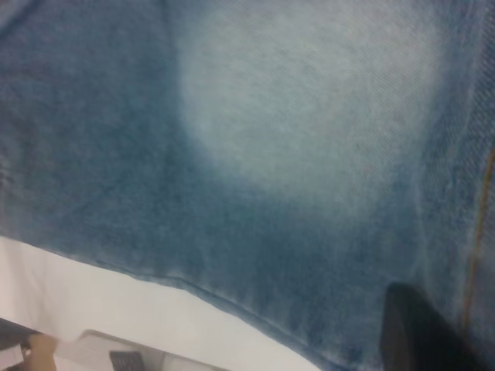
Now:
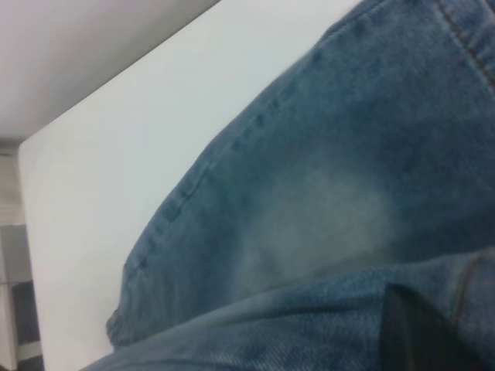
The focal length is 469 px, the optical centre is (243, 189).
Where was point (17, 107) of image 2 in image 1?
out of view
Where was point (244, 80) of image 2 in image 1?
out of view
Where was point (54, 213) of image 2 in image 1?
out of view
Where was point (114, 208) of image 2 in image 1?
out of view
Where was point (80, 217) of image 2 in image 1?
out of view
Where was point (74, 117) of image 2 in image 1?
out of view
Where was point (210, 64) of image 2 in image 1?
out of view
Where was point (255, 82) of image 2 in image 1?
out of view
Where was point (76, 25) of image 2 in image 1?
out of view
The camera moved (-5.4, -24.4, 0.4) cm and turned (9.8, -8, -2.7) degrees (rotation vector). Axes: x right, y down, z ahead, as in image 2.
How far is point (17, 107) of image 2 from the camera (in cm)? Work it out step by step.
Same point in image 1: out of view, so can't triangulate
Estimated depth ~ 66.9 cm
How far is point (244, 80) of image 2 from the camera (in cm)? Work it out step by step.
Same point in image 1: out of view, so can't triangulate
Estimated depth ~ 35.0 cm
